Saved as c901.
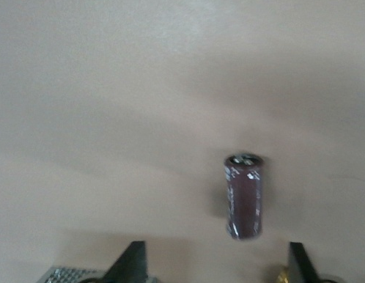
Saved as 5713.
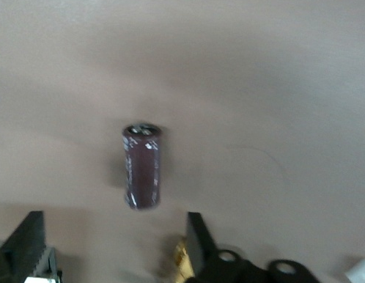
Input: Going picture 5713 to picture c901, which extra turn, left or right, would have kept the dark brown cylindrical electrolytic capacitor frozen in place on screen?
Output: right
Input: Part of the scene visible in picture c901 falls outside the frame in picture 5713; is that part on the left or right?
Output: left
